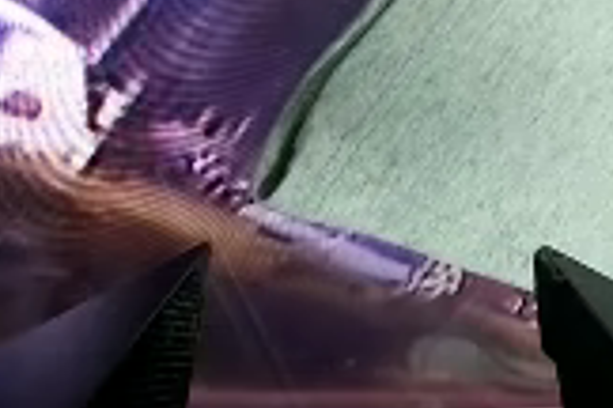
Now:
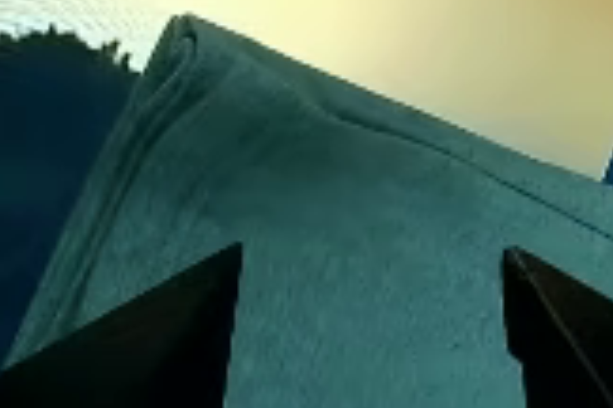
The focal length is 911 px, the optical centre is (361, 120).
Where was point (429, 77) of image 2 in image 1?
out of view
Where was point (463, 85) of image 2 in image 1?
out of view
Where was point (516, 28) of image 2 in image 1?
out of view
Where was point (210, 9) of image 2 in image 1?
out of view
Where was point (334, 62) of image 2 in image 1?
out of view
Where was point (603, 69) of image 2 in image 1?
out of view
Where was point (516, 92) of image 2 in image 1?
out of view
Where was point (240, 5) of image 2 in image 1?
out of view
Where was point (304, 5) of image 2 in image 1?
out of view
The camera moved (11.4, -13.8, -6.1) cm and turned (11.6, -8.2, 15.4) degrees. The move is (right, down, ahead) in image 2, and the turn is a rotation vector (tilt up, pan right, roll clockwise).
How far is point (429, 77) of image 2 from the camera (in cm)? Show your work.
Same point in image 1: out of view, so can't triangulate
Depth ≈ 30.2 cm
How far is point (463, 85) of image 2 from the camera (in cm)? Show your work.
Same point in image 1: out of view, so can't triangulate
Depth ≈ 30.8 cm
